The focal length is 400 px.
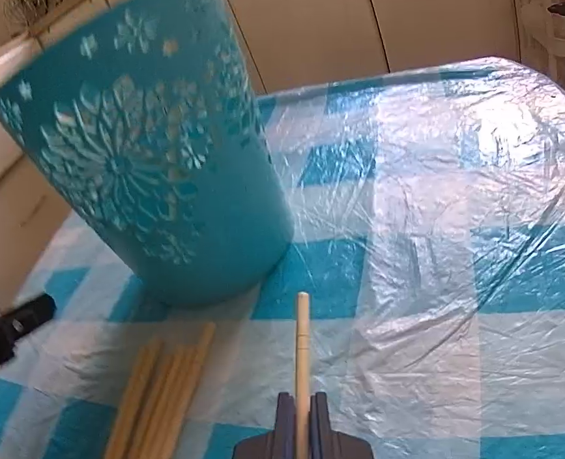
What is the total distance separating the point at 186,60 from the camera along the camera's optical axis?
147 mm

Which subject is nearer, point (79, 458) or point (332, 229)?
point (79, 458)

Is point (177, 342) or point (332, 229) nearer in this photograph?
point (177, 342)

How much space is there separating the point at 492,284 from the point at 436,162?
0.356ft

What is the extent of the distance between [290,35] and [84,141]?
1026 millimetres

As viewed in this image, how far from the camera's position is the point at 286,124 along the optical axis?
0.36 m

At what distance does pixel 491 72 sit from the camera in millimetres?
320

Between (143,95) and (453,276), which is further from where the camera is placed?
(453,276)

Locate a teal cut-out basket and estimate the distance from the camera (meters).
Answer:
[147, 172], 0.160 meters

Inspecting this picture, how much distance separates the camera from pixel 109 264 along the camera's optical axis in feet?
0.97

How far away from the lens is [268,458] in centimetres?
8.3

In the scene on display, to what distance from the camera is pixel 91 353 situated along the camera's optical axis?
0.22m

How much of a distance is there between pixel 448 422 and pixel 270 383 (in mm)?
78

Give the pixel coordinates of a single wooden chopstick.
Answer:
[302, 348]

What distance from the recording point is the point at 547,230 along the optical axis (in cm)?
17.3

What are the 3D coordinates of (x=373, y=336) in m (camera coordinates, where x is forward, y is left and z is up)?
(0.166, -0.040, -0.046)

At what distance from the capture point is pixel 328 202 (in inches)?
9.96

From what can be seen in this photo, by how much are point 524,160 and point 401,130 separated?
99 millimetres

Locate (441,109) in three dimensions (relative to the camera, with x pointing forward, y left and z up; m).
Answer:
(0.298, -0.125, 0.102)
